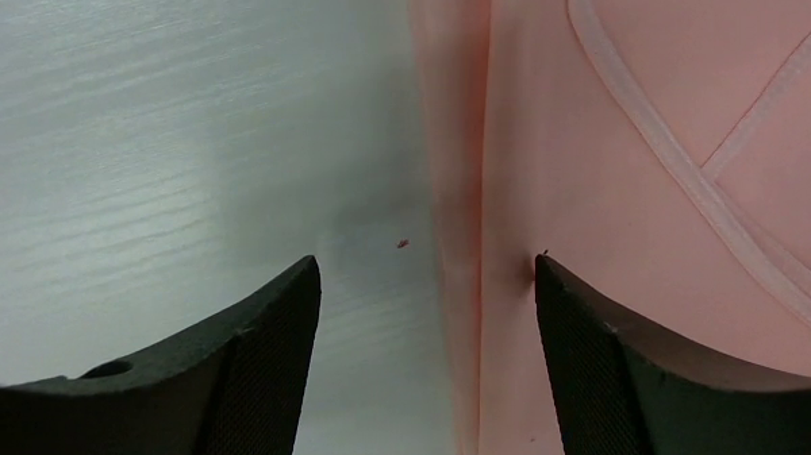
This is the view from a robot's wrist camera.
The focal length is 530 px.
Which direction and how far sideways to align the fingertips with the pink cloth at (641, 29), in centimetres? right 6.5
